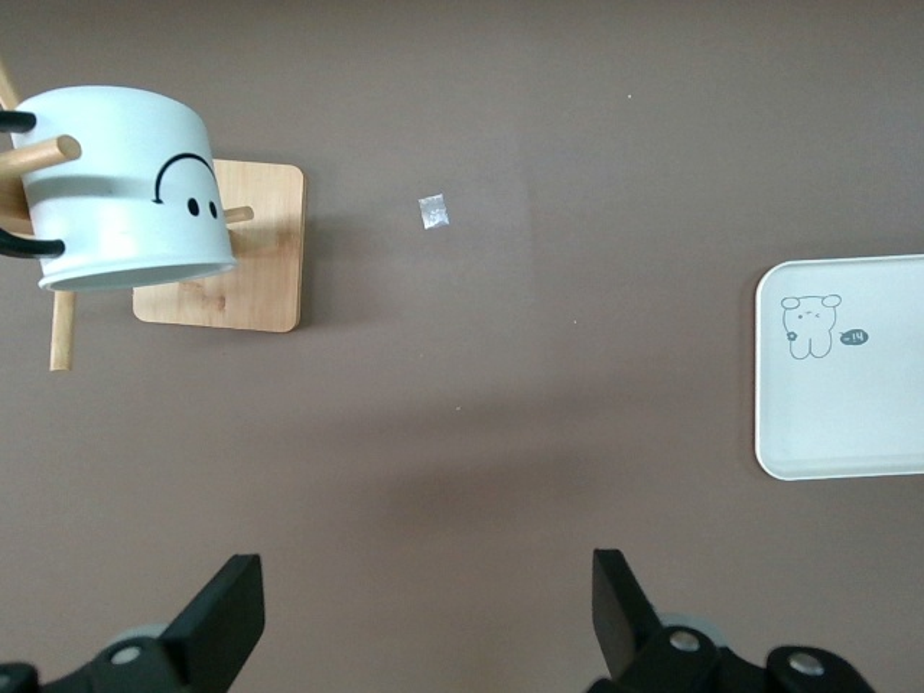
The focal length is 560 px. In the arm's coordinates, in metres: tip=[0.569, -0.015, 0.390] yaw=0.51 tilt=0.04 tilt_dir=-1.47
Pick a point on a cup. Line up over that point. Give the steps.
Cup: pixel (130, 215)
Spot straight below the gripper: (462, 366)
Offset right in the picture ≈ -0.149 m
Offset up in the picture ≈ 0.117 m
Picture right, in the arm's axes = (cos(yaw), sin(yaw)) = (cos(0.51), sin(0.51)) = (0.873, 0.488)
Picture up, in the arm's axes = (-sin(yaw), cos(yaw)) = (-0.488, 0.873)
Move = offset right * picture right + offset up * picture up = -0.149 * (0.873, 0.488) + 0.117 * (-0.488, 0.873) = (-0.187, 0.029) m
New position = tip + move = (0.569, -0.015) + (-0.187, 0.029) = (0.382, 0.014) m
Distance to move = sqrt((-0.187)^2 + 0.029^2) = 0.189 m
Lined up already (within 0.02 m)? 0.189 >= 0.02, so no
